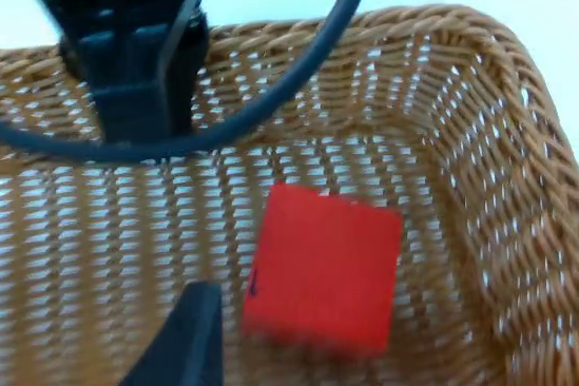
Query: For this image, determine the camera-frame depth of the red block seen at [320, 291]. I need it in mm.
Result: About 217 millimetres
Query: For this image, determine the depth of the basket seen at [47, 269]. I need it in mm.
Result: About 284 millimetres
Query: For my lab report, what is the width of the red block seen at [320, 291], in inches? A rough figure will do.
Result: About 2 inches
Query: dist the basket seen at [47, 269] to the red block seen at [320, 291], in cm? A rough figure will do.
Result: About 13 centimetres
